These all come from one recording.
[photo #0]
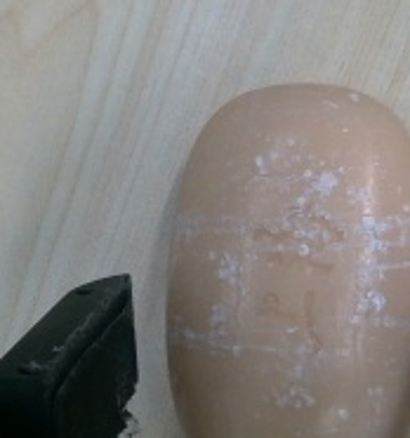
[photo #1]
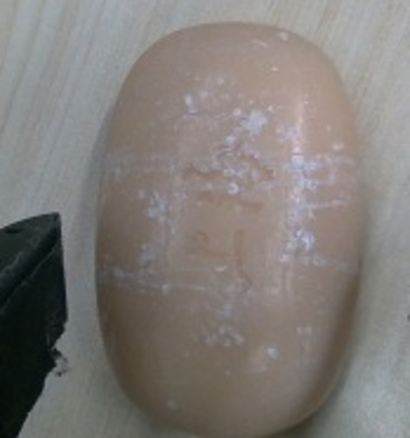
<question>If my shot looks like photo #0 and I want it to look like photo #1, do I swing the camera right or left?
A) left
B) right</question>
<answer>B</answer>
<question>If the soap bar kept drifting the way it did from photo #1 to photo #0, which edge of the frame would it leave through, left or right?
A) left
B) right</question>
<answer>B</answer>
